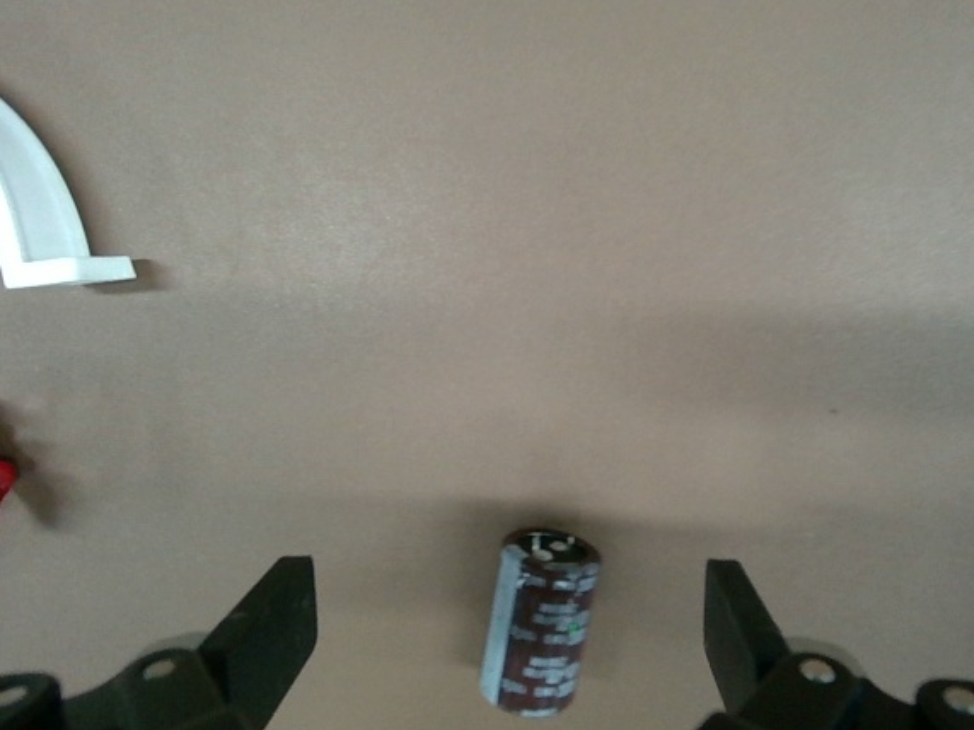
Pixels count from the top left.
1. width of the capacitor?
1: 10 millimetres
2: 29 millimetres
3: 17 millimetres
2: 29 millimetres
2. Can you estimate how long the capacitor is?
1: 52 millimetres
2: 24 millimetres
1: 52 millimetres
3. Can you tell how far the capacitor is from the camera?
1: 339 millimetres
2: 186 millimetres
2: 186 millimetres
